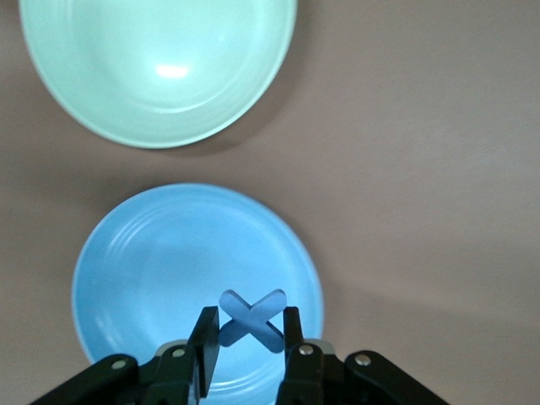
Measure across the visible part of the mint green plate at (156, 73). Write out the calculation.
Real size ≈ 18.1 cm
Opposite edges: (40, 74), (275, 74)
Size in pixels = 275 - 40 = 235 px
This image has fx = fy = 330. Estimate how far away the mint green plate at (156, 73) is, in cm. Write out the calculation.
Distance = focal length * real size / size in pixels = 330 * 18.1 / 235 = 25.4 cm
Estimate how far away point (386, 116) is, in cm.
25.4
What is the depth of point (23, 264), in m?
0.29
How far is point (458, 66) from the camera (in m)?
0.25
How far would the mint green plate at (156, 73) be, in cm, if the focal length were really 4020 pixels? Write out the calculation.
Distance = focal length * real size / size in pixels = 4020 * 18.1 / 235 = 309.6 cm
